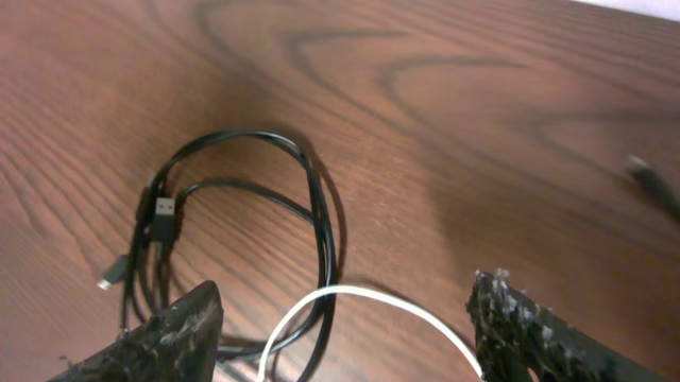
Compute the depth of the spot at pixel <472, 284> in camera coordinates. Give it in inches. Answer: Roughly 8 in.
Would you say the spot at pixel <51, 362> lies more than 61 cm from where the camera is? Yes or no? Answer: No.
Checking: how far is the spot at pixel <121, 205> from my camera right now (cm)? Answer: Roughly 28 cm.
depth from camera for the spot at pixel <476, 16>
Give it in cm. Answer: Roughly 26 cm.
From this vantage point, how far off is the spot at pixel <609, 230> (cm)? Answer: Roughly 20 cm.
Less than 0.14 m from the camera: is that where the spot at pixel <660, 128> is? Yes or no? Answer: No.
